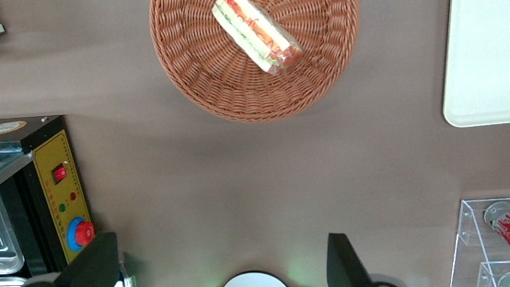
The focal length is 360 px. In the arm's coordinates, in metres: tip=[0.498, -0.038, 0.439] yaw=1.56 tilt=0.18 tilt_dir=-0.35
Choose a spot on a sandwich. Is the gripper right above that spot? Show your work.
Sandwich: at (257, 30)
Where the gripper would land: (258, 69)
Offset right in the picture ≈ 0.002 m
Offset up in the picture ≈ 0.067 m
Picture right, in the arm's axes = (cos(yaw), sin(yaw)) = (cos(1.56), sin(1.56)) = (0.011, 1.000)
Picture up, in the arm's axes = (-sin(yaw), cos(yaw)) = (-1.000, 0.011)
Move = offset right × picture right + offset up × picture up = 0.002 × (0.011, 1.000) + 0.067 × (-1.000, 0.011) = (-0.067, 0.003) m
New position = tip + move = (0.498, -0.038) + (-0.067, 0.003) = (0.431, -0.035) m
Distance to move = √((-0.067)² + 0.003²) = 0.067 m
Lined up (within 0.02 m)? 0.067 ≥ 0.02, so no
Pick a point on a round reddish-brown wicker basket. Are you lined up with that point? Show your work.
Round reddish-brown wicker basket: at (185, 55)
Where the gripper would land: (258, 69)
Offset right in the picture ≈ -0.112 m
Offset up in the picture ≈ 0.025 m
Picture right, in the arm's axes = (cos(yaw), sin(yaw)) = (cos(1.56), sin(1.56)) = (0.011, 1.000)
Picture up, in the arm's axes = (-sin(yaw), cos(yaw)) = (-1.000, 0.011)
Move = offset right × picture right + offset up × picture up = -0.112 × (0.011, 1.000) + 0.025 × (-1.000, 0.011) = (-0.026, -0.112) m
New position = tip + move = (0.498, -0.038) + (-0.026, -0.112) = (0.472, -0.150) m
Distance to move = √((-0.026)² + (-0.112)²) = 0.115 m
Lined up (within 0.02 m)? 0.115 ≥ 0.02, so no
